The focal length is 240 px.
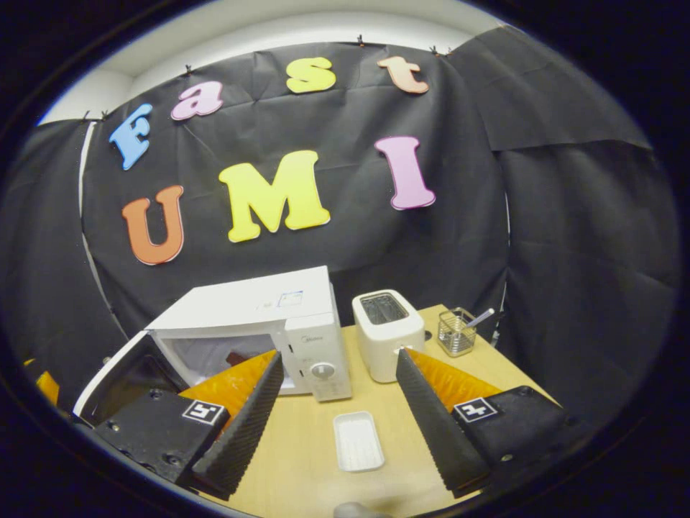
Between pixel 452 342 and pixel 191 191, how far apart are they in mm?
987

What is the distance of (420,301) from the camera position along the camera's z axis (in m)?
0.86

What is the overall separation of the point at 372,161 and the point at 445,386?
80.0 centimetres

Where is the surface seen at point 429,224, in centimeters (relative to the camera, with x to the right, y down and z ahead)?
(31.3, -14.4, 80.0)

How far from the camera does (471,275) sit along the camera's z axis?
0.86m

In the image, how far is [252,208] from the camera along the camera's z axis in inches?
28.83

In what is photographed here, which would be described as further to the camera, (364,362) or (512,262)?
(512,262)

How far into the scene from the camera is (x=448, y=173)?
0.76m

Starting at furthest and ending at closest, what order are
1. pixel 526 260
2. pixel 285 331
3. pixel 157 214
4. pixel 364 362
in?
pixel 526 260, pixel 157 214, pixel 364 362, pixel 285 331

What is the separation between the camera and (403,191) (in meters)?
0.76

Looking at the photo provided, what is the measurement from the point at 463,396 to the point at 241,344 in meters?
0.61

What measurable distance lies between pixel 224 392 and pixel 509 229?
108.2cm

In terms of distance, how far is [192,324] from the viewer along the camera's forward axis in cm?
35.3

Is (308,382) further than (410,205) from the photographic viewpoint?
No

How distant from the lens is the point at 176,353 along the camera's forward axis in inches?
14.75

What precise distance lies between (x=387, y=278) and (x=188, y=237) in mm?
752

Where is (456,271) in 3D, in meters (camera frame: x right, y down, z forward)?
(0.453, 0.055, 0.849)

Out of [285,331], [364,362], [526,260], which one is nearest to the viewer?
[285,331]

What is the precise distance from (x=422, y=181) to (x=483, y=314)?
55.4 cm

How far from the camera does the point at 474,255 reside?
83.9 cm

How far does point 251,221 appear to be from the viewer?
0.74 meters

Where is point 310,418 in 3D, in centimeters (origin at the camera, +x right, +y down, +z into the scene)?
(-6.5, 37.7, 36.5)
